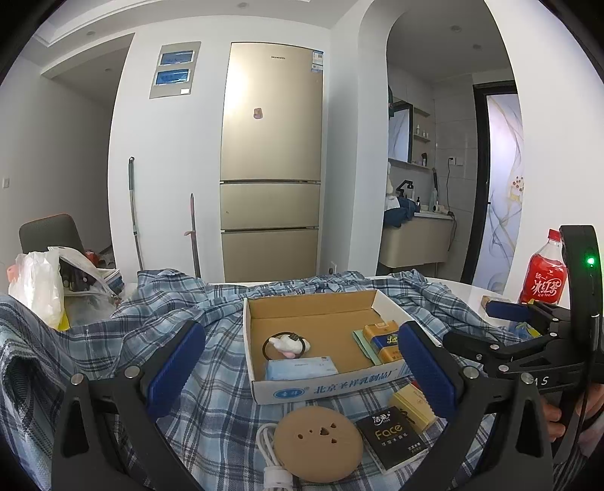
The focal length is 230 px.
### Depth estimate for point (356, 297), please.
40.4 centimetres

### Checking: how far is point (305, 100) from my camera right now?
102.2 centimetres

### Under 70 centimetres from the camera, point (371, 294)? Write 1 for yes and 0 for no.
1

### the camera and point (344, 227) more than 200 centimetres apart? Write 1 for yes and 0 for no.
0

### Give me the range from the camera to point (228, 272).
118.3 centimetres

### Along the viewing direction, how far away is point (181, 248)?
152.1 centimetres

